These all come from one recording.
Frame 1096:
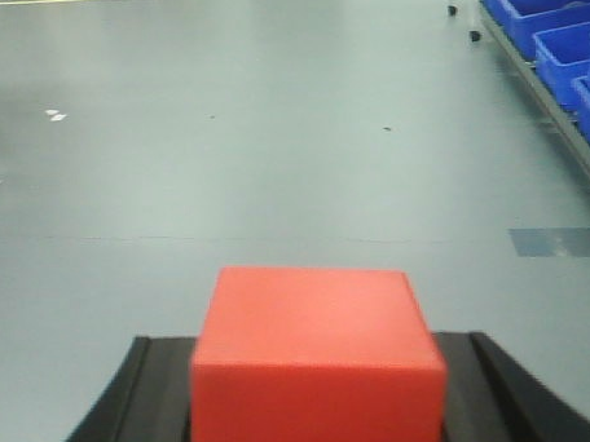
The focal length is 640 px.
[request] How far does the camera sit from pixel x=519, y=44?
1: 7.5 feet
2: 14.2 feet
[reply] 1
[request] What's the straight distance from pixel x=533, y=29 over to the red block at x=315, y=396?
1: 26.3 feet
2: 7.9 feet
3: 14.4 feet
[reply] 2
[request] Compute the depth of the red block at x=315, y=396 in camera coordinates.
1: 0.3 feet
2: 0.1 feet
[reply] 1
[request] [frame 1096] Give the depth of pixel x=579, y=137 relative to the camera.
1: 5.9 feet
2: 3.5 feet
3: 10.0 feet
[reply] 1
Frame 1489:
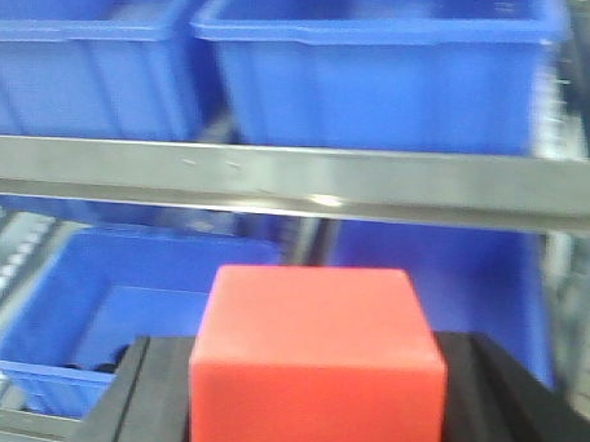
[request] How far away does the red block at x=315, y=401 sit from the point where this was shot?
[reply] 0.3 feet
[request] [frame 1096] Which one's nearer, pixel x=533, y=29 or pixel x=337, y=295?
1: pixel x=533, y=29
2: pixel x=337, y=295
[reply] 2
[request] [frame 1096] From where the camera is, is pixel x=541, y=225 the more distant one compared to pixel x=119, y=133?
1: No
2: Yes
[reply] 1
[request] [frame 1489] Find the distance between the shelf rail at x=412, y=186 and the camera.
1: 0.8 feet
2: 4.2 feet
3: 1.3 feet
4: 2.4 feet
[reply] 4
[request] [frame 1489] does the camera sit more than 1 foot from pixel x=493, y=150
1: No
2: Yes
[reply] 2
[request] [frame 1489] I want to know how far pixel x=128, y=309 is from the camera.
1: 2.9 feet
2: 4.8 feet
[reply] 2
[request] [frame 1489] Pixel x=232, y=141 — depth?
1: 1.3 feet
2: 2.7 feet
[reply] 2
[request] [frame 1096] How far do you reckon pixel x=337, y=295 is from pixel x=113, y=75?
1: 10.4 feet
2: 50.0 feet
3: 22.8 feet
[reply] 1
